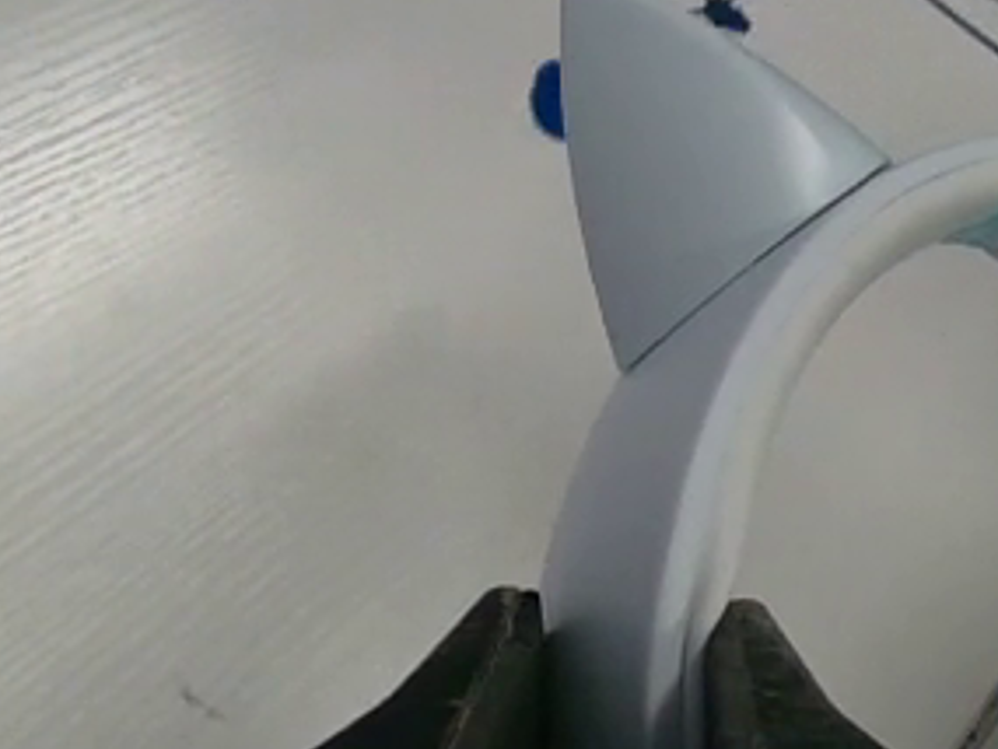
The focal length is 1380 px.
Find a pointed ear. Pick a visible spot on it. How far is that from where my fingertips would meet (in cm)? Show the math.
Where the fingertips would meet: pixel (628, 620), depth ≈ 14.9 cm
Pointed ear: pixel (709, 155), depth ≈ 15.6 cm
Forward = object depth − fingertip depth = 15.6 − 14.9 = 0.7 cm
Right of the fingertips ≈ 0.9 cm
Down from the fingertips ≈ -5.2 cm
Distance = √(forward² + right² + down²) = √(0.7² + 0.9² + (-5.2)²) = 5.3 cm
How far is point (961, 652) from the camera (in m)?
0.509
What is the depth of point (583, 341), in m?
0.440
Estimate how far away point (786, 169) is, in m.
0.155
